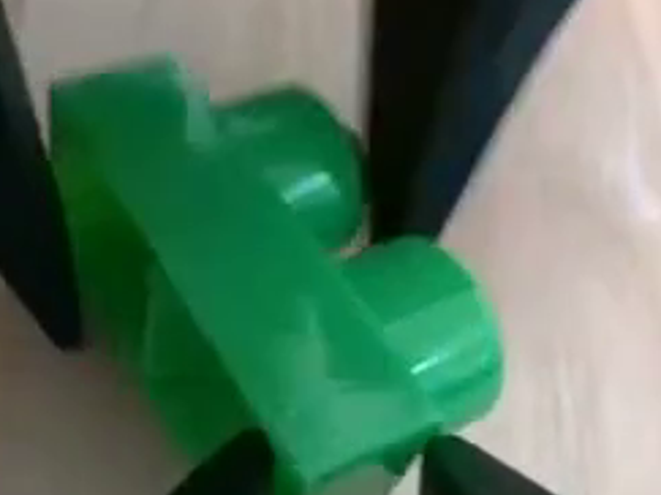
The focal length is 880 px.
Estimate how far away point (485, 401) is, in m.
0.107
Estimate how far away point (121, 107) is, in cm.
10.8
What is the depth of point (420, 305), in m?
0.103
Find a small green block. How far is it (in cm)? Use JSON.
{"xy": [303, 341], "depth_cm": 9.6}
